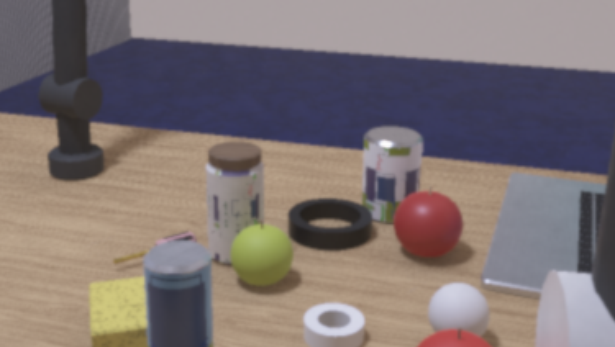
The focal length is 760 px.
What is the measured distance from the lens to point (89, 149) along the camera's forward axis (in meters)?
1.115

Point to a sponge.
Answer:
[118,323]

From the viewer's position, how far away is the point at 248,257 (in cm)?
79.7

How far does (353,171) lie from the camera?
115.7 centimetres

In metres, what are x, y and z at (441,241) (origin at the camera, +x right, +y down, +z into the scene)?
(0.150, 0.076, 0.861)

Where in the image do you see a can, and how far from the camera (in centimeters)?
(389,169), 95.0 centimeters

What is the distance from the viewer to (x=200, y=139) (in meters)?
1.282

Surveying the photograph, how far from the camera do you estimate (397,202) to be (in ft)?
3.169

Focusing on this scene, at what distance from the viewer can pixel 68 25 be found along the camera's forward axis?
104.0 cm

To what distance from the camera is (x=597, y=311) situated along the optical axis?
421mm

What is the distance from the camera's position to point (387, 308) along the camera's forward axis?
2.590 ft

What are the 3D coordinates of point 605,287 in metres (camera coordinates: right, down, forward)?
(0.163, 0.062, 0.420)
